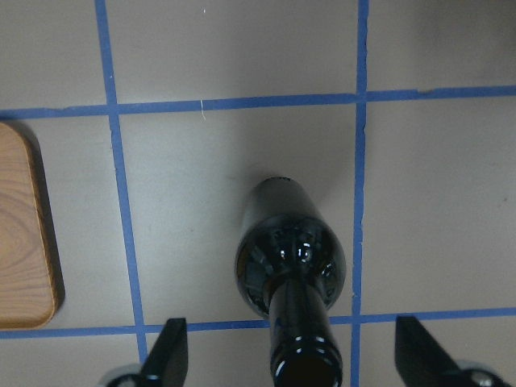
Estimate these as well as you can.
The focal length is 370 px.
From the fingertips, the distance to the bottle comes to 5.3 cm.
